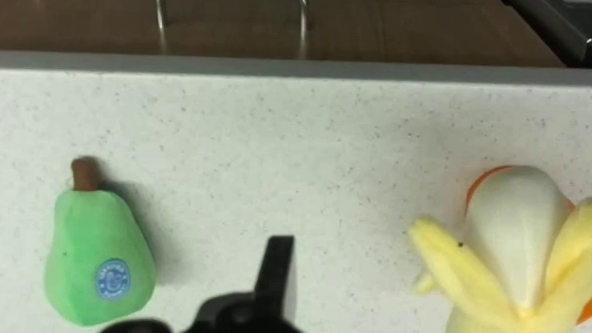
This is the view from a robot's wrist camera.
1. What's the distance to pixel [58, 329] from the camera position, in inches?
I'd say 17.6 in.
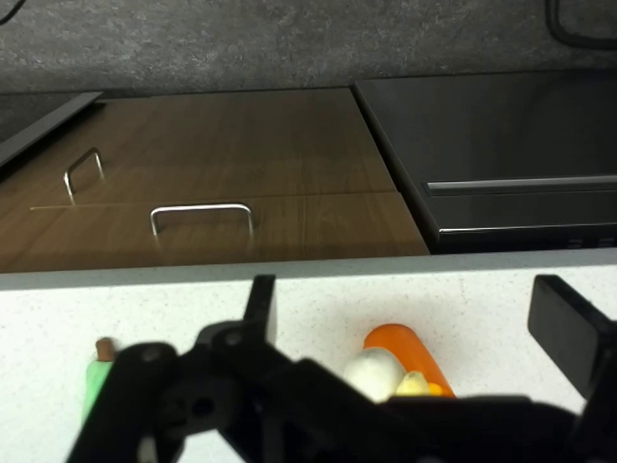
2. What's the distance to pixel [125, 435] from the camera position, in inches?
I'd say 3.3 in.
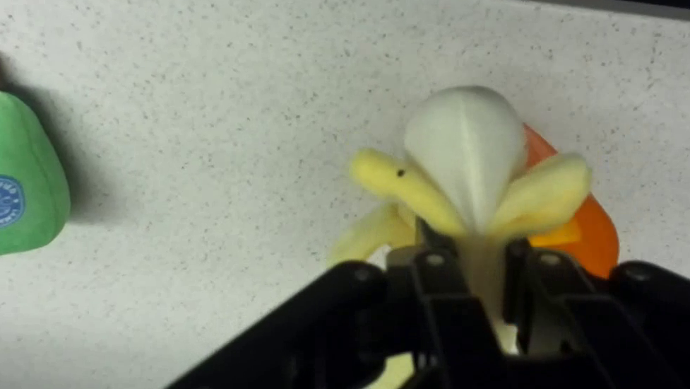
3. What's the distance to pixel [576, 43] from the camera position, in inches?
I'd say 9.3 in.
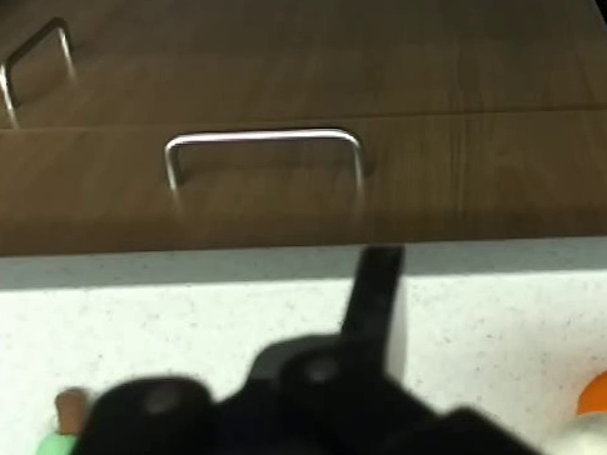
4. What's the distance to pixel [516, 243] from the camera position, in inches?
I'd say 16.2 in.
